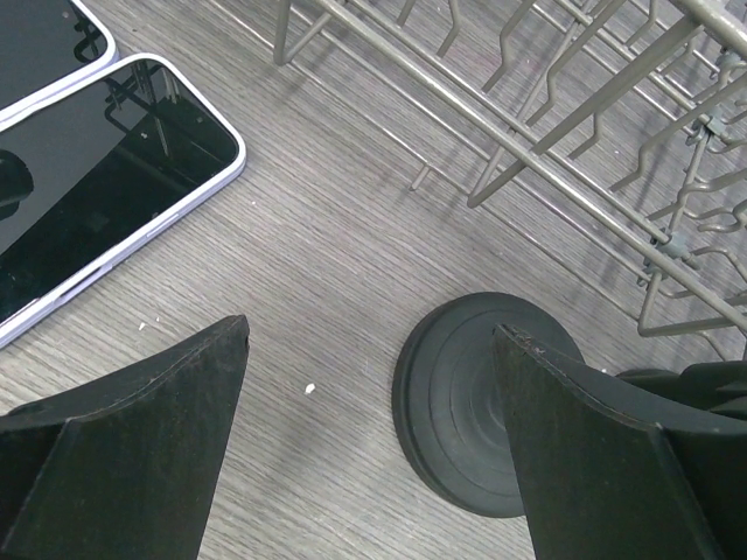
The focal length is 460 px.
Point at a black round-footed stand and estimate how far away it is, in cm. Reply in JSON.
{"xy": [452, 436], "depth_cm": 22.5}
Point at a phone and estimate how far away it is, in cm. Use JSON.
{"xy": [112, 158], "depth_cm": 20.4}
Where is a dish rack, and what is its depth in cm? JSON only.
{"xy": [600, 72], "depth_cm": 32.4}
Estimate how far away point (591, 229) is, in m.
0.288
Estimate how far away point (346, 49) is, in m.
0.263
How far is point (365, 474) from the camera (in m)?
0.214
